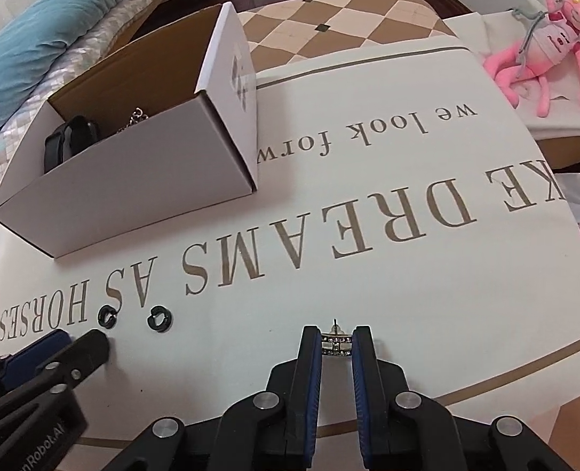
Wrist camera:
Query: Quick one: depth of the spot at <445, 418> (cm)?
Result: 6.0cm
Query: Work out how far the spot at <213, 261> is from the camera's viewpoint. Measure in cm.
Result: 17.1cm
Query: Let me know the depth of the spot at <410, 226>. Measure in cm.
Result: 15.1cm
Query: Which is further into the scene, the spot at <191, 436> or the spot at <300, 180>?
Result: the spot at <300, 180>
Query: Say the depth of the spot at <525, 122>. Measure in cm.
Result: 44.1cm
